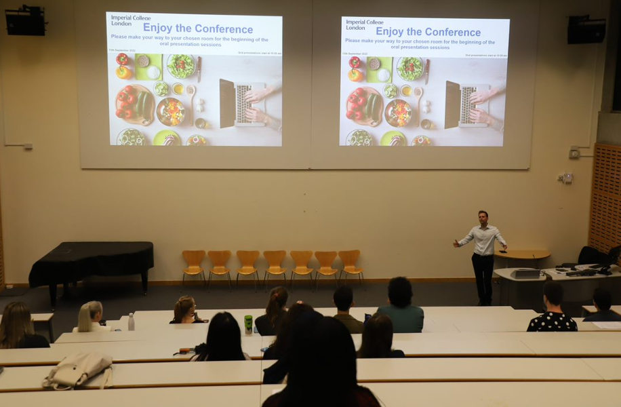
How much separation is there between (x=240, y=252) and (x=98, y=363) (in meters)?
5.92

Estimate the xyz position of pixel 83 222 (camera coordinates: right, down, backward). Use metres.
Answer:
(-3.60, 0.30, -9.67)

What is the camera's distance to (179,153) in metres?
9.57

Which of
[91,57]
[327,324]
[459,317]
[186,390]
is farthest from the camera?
[91,57]

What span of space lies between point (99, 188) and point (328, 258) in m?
3.79

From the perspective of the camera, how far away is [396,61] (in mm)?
9609

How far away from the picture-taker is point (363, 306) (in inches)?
352

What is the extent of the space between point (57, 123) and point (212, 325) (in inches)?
255

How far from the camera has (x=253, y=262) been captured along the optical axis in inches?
388

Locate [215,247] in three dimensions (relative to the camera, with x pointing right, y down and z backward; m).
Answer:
(-1.53, 0.72, -9.89)

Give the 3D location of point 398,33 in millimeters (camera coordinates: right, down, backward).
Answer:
(1372, -2655, -9547)

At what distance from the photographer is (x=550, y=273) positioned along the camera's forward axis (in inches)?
338

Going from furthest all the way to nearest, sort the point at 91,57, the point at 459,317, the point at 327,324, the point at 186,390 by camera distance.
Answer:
the point at 91,57 → the point at 459,317 → the point at 186,390 → the point at 327,324

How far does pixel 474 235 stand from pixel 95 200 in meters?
5.85

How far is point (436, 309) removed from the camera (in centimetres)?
670

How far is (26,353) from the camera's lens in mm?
4531

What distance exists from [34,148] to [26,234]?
4.50 ft

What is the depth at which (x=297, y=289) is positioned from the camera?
32.0 ft

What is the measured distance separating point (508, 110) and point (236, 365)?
7338 millimetres

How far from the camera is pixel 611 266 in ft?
28.5

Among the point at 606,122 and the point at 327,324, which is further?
the point at 606,122

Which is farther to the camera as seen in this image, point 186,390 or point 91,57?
point 91,57
